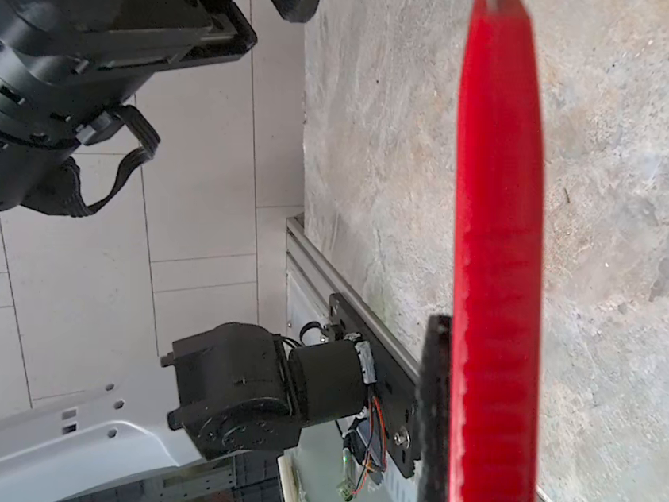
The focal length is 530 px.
What's the range from the camera to the spot at (13, 117)?
Answer:
224mm
Check whether the distance from the camera to the spot at (512, 83) exceeds 150mm. (yes/no)
Answer:
no
Depth of the spot at (329, 248) from the viewer?
Answer:
600mm
How far away does the spot at (265, 99) sit from the point where this was shot?
Answer:
701mm
What's the distance to the spot at (510, 480) from the camera position?
Answer:
66mm
Assess if the spot at (468, 137) is at a larger distance from the camera than the spot at (209, 204). (yes/no)
Answer:
no
What is the distance between the spot at (329, 248) and the spot at (209, 204), measured point to point?
Answer:
198mm
